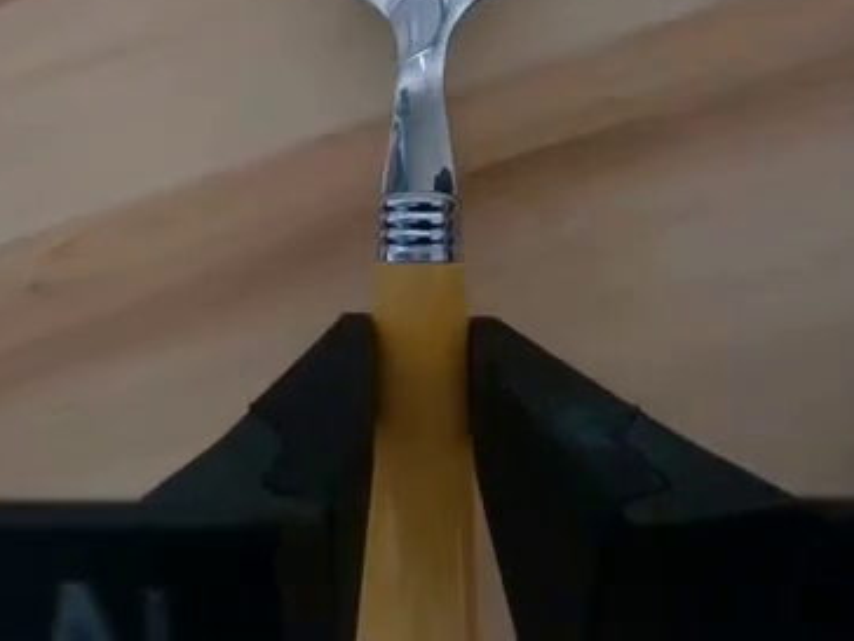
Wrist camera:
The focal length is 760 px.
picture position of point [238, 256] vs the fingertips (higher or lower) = higher
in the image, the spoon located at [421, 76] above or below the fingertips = above
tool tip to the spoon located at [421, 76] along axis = 1 centimeter
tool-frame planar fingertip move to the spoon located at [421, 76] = left by 0 centimeters, up by 4 centimeters
